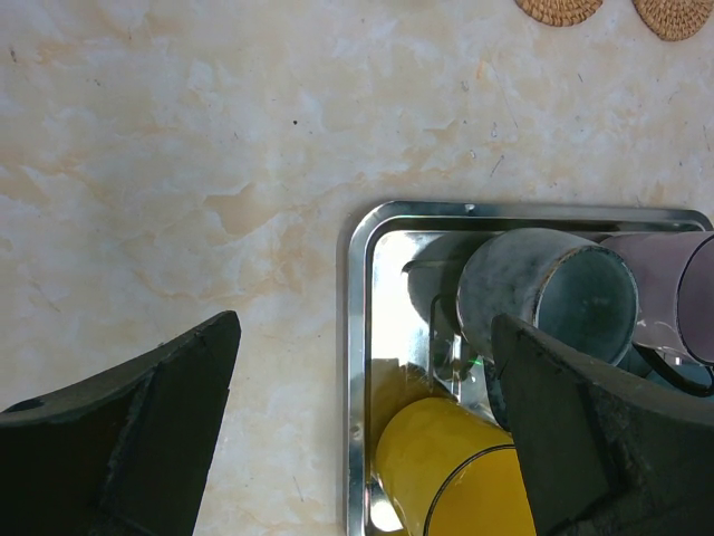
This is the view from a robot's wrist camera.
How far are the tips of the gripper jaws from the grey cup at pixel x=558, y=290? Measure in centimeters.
19.5
